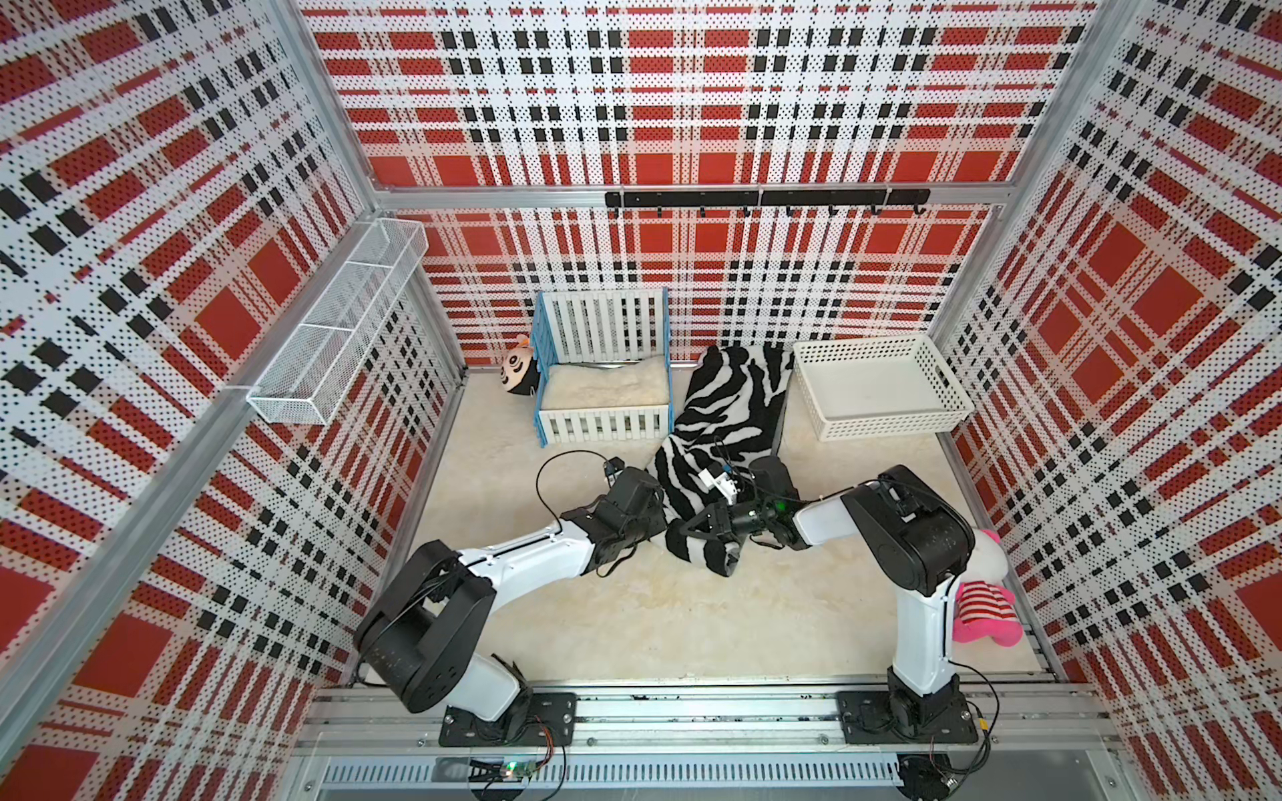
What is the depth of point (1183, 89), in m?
0.634
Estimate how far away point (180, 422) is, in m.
0.569
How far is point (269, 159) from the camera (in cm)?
69.7
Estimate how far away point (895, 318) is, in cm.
117.2
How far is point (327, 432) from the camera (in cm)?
81.1
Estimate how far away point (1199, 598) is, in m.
0.621
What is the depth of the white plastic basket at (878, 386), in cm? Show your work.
Edge pixels: (799, 392), (957, 381)
Actual size ≈ 36.4 cm
Size in the image = √((957 − 799)² + (392 − 381)²) = 158 px
Focal length ≈ 490 px
Depth = focal length × actual size / size in the image = 490 × 36.4 / 158 = 112.9 cm
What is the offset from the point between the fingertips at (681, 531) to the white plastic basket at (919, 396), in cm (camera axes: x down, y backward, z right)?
-26.0, -27.4, 58.2
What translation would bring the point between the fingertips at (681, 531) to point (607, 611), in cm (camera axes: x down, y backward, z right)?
12.8, 4.8, -13.1
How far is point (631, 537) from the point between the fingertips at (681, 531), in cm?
19.7
